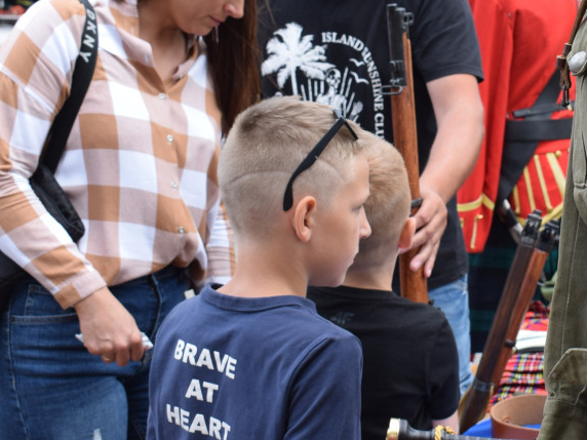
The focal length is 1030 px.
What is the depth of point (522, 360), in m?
3.848
